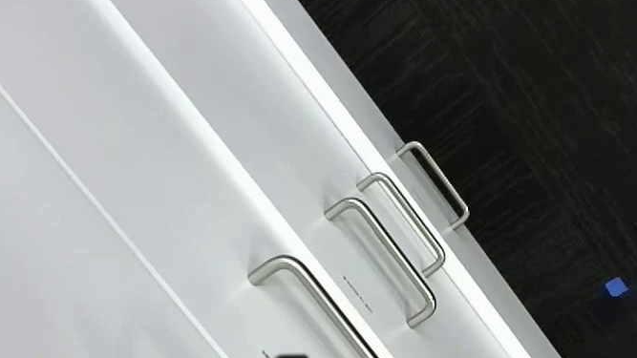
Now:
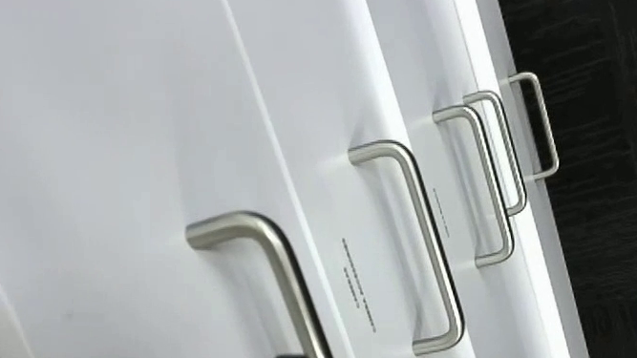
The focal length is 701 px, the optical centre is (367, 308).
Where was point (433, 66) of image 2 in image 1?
[313, 173]
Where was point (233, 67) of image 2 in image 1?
[117, 250]
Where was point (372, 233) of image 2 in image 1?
[292, 335]
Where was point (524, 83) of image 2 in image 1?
[414, 151]
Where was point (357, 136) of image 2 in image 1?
[254, 261]
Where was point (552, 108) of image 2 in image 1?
[449, 162]
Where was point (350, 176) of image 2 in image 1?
[257, 295]
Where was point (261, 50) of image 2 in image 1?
[139, 226]
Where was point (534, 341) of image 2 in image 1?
out of view
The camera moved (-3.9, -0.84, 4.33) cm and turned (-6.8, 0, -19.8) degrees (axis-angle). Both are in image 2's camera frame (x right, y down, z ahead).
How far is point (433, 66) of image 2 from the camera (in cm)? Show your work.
Match in image 1: (313, 173)
Lens distortion: small
Corrected for the turn = (313, 173) rotated by (6.8, 0, 19.8) degrees = (376, 75)
Shift in x = 376 − 433 = -57 px
Pixels from centre = 376 − 367 = 9 px
Depth = (focal length × move right − pixels from centre × move ahead) ÷ shift = (701 × (-3.9) − 9 × 4.33) ÷ (-57) = (-2733.9 − 38.97) ÷ (-57) = -2772.87 ÷ (-57) = 48.6 cm
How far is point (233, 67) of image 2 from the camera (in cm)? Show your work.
Match in image 1: (117, 250)
Lens distortion: small
Corrected for the turn = (117, 250) rotated by (6.8, 0, 19.8) degrees = (161, 83)
Shift in x = 161 − 233 = -72 px
Pixels from centre = 161 − 367 = -206 px
Depth = (focal length × move right − pixels from centre × move ahead) ÷ shift = (701 × (-3.9) − (-206) × 4.33) ÷ (-72) = (-2733.9 − (-891.98)) ÷ (-72) = -1841.92 ÷ (-72) = 25.6 cm
